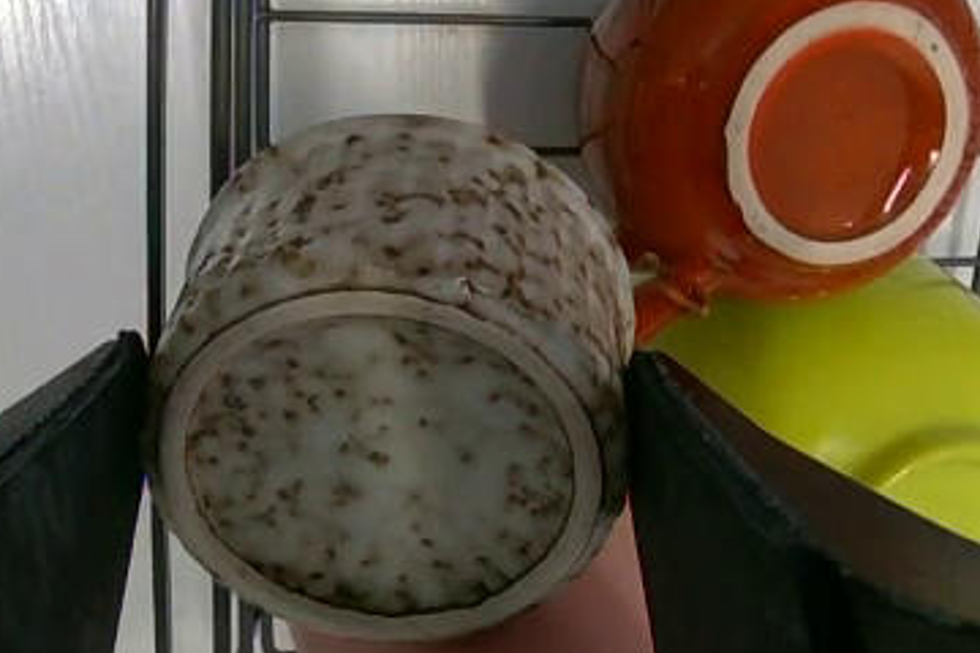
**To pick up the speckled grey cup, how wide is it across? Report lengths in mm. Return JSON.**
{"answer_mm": 57}

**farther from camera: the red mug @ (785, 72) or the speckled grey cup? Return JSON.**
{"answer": "red mug"}

